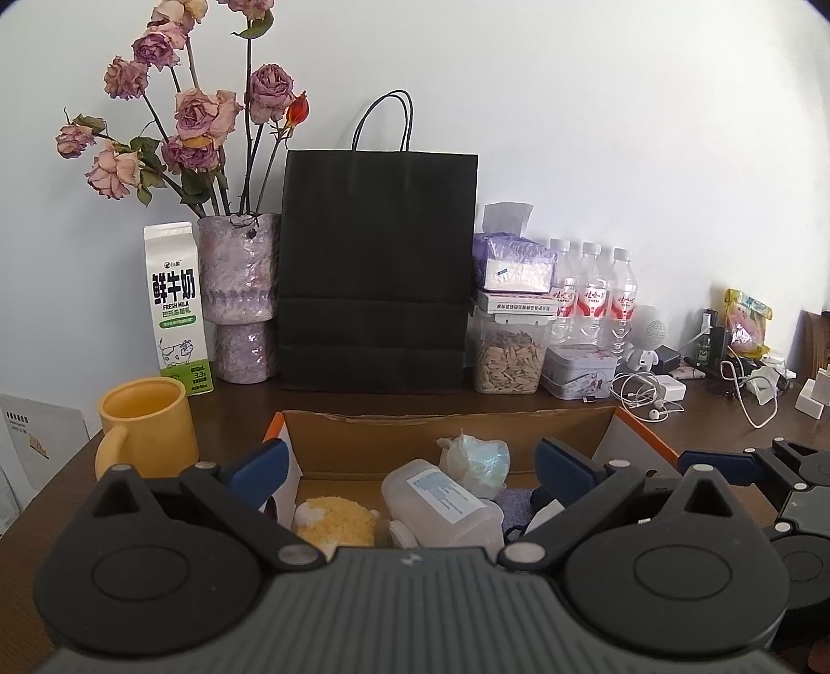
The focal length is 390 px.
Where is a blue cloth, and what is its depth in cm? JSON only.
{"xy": [513, 501], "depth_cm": 31.3}
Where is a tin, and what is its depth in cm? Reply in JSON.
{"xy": [578, 371], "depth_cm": 52.3}
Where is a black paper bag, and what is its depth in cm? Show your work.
Position in the image: (376, 270)
Edge pixels: (280, 235), (471, 246)
Span in the image = √((471 − 280)² + (246 − 235)²) = 191 px
Real span ≈ 24.8 cm
Distance = focal length × real span ÷ span in the image = 390 × 24.8 ÷ 191 = 50.6 cm
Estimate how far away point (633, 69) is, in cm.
50.0
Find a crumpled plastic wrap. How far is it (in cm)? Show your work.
Position in the image: (474, 459)
Edge pixels: (440, 457), (508, 473)
Span in the image = √((508 − 440)² + (473 − 457)²) = 70 px
Real span ≈ 5.7 cm
Distance = focal length × real span ÷ span in the image = 390 × 5.7 ÷ 70 = 31.8 cm
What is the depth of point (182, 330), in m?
0.442
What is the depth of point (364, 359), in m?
0.520
